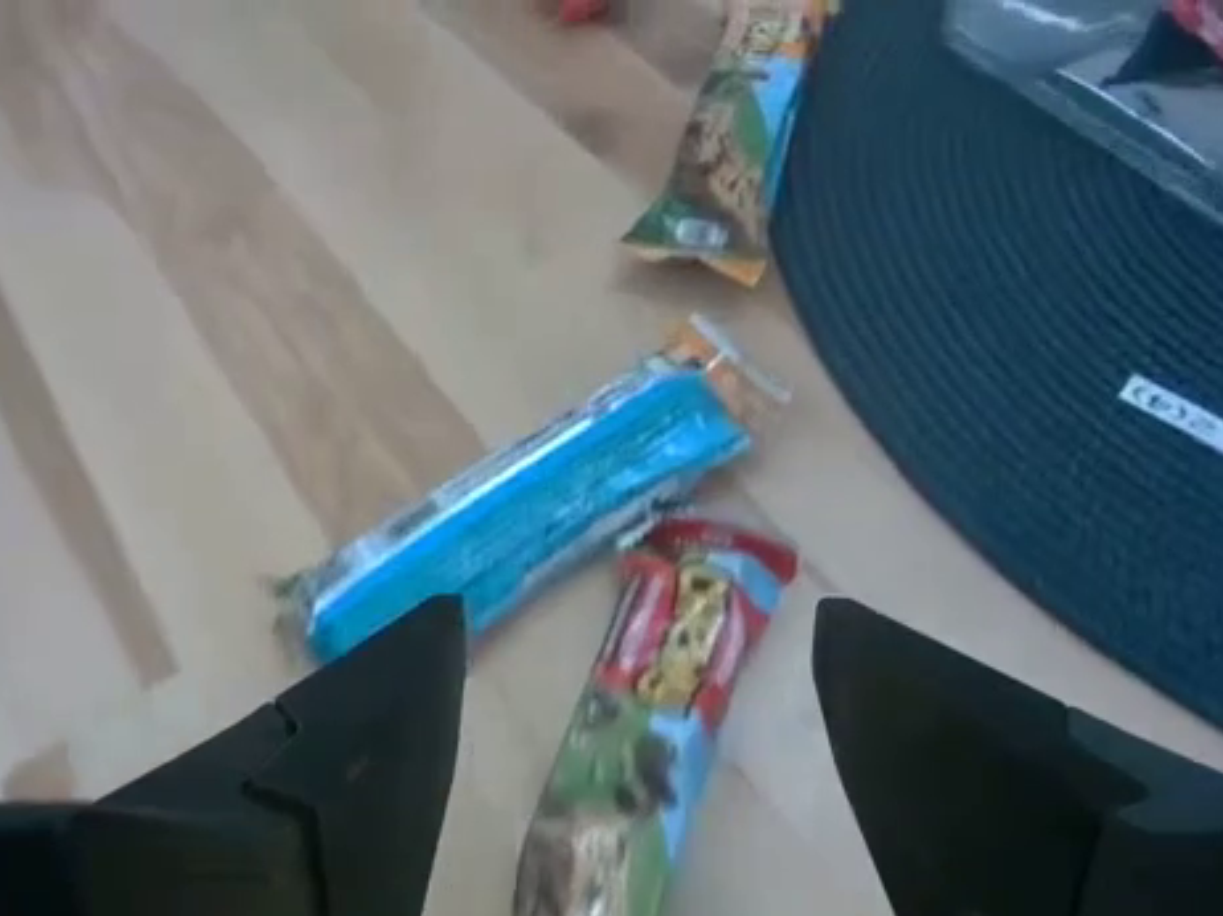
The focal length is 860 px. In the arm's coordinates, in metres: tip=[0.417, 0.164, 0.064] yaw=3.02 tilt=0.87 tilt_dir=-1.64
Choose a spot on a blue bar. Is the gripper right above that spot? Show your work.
Blue bar: at (517, 504)
Where the gripper would land: (642, 742)
Error right in the picture ≈ -0.027 m
Error up in the picture ≈ 0.054 m
Picture right, in the arm's axes = (cos(yaw), sin(yaw)) = (cos(3.02), sin(3.02)) = (-0.993, 0.121)
Picture up, in the arm's axes = (-sin(yaw), cos(yaw)) = (-0.121, -0.993)
Move = error right * picture right + error up * picture up = -0.027 * (-0.993, 0.121) + 0.054 * (-0.121, -0.993) = (0.020, -0.057) m
Goal = tip + move = (0.417, 0.164) + (0.020, -0.057) = (0.437, 0.107) m
Distance to move = sqrt(0.020^2 + (-0.057)^2) = 0.060 m
Lined up (within 0.02 m)? 0.060 >= 0.02, so no
